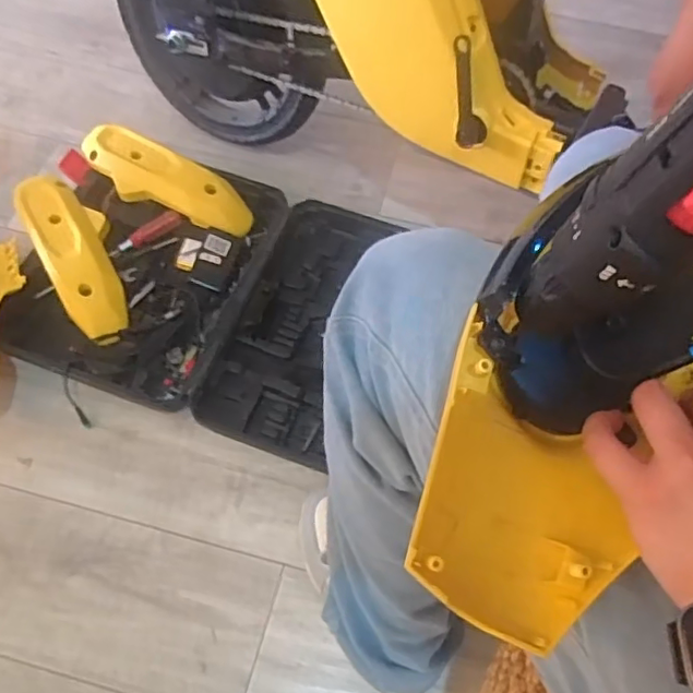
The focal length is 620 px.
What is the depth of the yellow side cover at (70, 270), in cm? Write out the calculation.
Edges: (37, 175), (118, 338)
Physical span ≈ 27.7 cm
Span in pixels = √((118 - 37)² + (338 - 175)²) = 182 px
Distance = focal length · physical span / span in pixels = 620 · 27.7 / 182 = 94.4 cm
